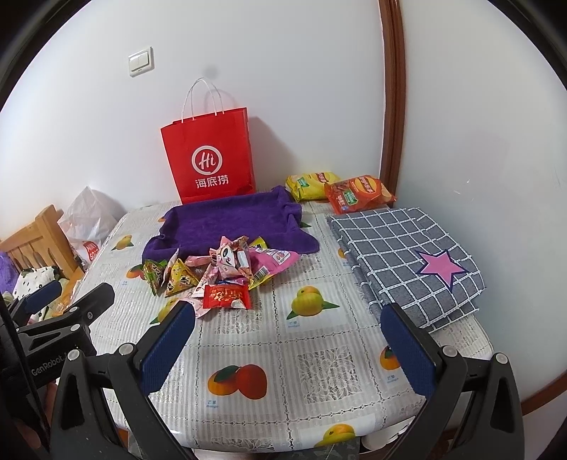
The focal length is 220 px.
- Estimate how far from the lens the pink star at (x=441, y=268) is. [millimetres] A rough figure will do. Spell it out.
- Three hundred forty-nine millimetres.
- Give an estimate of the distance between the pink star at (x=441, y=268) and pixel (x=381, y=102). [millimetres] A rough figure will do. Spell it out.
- Five hundred eighty millimetres.
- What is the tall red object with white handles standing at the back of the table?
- A shopping bag
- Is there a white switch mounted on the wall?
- Yes, there is a white switch on the wall at the upper left.
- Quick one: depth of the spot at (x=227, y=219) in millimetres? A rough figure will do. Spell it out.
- Five hundred sixty-four millimetres.
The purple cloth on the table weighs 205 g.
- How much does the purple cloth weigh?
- 205 g
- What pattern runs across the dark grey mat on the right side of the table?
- A white grid
